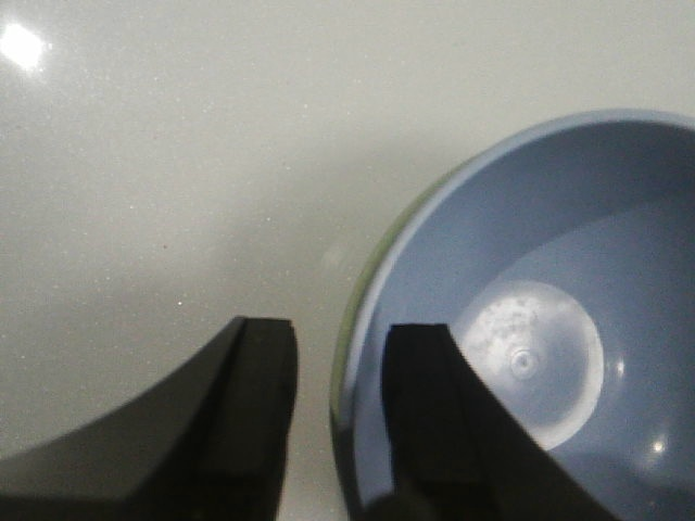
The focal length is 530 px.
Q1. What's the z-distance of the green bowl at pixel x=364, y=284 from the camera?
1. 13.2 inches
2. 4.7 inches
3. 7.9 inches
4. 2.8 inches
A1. 2

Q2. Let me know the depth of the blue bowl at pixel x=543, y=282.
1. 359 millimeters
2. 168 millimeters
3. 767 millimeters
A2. 2

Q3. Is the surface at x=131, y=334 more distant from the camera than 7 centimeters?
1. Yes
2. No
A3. 1

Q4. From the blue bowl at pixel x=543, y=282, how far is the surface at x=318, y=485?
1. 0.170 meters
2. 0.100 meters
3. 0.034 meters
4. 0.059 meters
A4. 2

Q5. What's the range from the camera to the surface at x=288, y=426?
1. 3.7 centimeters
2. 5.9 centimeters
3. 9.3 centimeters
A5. 3

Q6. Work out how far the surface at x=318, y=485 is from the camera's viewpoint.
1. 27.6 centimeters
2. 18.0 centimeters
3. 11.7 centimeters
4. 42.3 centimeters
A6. 2

